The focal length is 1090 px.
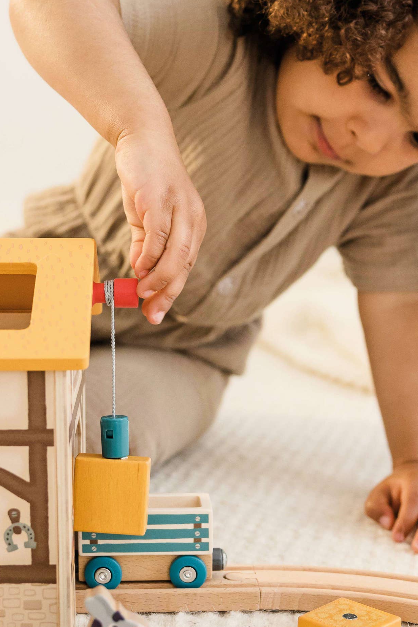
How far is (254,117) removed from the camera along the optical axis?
102 cm

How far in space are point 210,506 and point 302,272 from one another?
432 mm

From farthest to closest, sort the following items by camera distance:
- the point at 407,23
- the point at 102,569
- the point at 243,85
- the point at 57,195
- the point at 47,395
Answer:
the point at 57,195 → the point at 243,85 → the point at 407,23 → the point at 102,569 → the point at 47,395

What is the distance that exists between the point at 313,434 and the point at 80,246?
61 centimetres

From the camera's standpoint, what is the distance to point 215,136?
1.01 meters

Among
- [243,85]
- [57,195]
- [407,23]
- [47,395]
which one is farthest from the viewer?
[57,195]

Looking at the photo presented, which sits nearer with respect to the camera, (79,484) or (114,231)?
(79,484)

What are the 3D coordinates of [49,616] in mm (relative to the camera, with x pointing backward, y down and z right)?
(-601, 167, -88)

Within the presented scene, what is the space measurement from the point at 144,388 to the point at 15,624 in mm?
447

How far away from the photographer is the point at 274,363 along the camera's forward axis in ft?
4.98

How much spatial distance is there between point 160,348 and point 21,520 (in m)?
0.56

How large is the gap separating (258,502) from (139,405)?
15 centimetres

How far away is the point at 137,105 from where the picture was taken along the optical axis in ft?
2.39

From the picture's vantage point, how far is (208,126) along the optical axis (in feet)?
3.32

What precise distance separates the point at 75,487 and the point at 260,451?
506 mm

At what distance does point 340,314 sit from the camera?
1467 mm

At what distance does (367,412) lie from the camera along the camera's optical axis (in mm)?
1297

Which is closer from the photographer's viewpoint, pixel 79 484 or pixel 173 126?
pixel 79 484

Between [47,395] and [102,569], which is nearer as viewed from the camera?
[47,395]

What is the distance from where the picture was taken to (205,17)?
97cm

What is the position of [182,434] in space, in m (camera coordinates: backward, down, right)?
(-1.08, 0.12, -0.03)

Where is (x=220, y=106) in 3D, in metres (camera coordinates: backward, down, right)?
(-1.00, -0.19, 0.01)

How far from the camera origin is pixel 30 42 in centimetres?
83
